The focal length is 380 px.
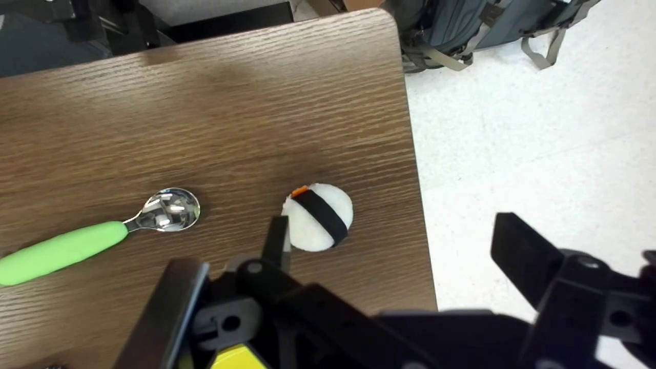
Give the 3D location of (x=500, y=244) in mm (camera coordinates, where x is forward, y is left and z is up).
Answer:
(155, -71, -24)

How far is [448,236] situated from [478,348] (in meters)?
1.023

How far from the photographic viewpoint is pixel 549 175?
3.437ft

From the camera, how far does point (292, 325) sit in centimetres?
9.0

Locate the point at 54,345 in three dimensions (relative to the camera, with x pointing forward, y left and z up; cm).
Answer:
(27.6, 20.1, -11.7)

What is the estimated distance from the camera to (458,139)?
1.002 m

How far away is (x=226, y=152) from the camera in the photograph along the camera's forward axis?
26.3 cm

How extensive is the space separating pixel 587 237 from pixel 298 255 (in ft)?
3.712

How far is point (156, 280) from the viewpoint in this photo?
27.6 centimetres

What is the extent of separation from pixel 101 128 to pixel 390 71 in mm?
200

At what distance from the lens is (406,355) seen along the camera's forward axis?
0.072 meters

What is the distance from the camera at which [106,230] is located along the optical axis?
252mm

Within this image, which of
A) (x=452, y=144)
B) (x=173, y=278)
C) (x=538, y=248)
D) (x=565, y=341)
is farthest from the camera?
(x=452, y=144)

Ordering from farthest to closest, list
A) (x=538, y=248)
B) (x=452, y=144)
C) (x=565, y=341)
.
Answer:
1. (x=452, y=144)
2. (x=538, y=248)
3. (x=565, y=341)

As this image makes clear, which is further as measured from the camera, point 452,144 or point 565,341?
point 452,144

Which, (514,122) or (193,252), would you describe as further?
(514,122)

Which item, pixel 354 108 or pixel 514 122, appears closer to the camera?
pixel 354 108

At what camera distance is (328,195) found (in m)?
0.229

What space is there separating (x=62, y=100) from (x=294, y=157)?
154mm

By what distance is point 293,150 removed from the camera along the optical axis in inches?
10.55

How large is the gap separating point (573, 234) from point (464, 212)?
34.5cm

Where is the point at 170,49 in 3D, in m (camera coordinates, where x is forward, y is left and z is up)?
(0.246, 0.104, 0.089)

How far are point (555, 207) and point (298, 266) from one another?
1.030 m
